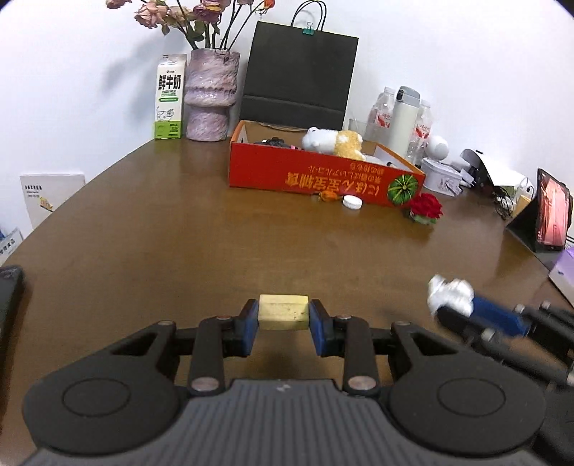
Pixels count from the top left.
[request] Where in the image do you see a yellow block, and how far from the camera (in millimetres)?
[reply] column 283, row 312, 144 millimeters
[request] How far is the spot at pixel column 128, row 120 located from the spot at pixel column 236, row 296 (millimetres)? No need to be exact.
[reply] approx 723 millimeters
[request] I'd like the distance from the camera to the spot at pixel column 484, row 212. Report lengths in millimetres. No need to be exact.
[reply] 532 millimeters.
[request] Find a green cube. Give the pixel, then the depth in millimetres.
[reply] I can't tell, because I don't see any green cube.
